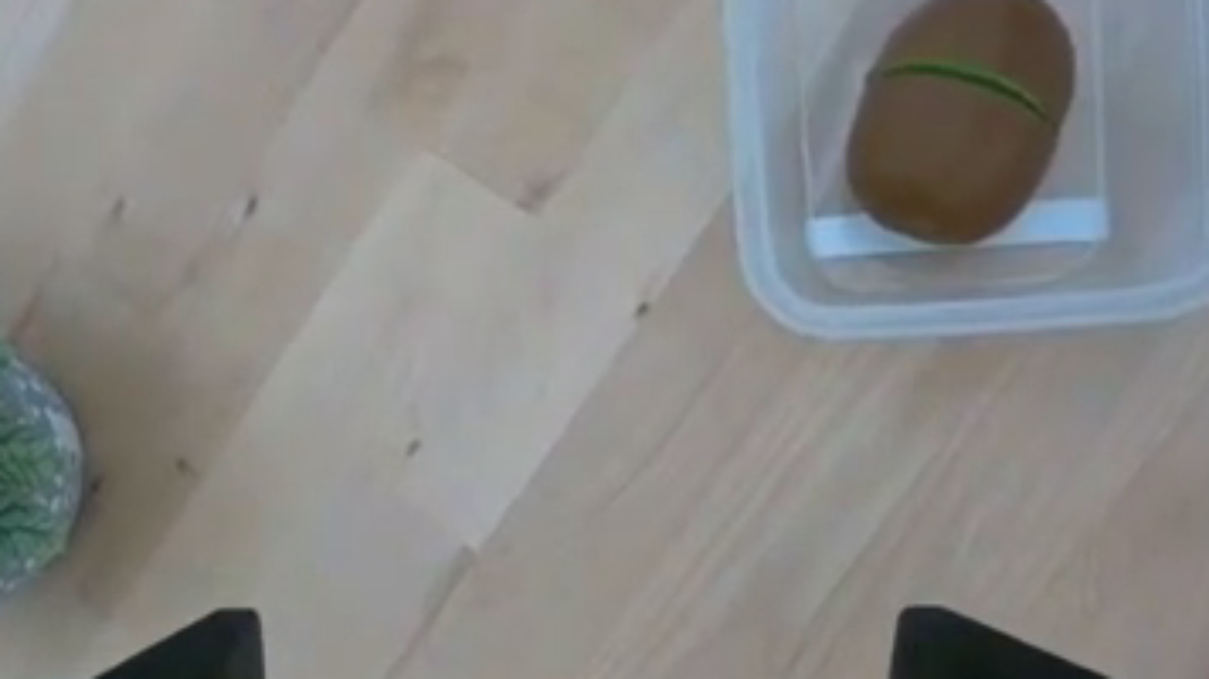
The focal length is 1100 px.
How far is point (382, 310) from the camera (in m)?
0.361
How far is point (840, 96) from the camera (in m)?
0.328
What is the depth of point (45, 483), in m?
0.315
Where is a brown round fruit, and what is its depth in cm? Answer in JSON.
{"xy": [966, 106], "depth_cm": 27.3}
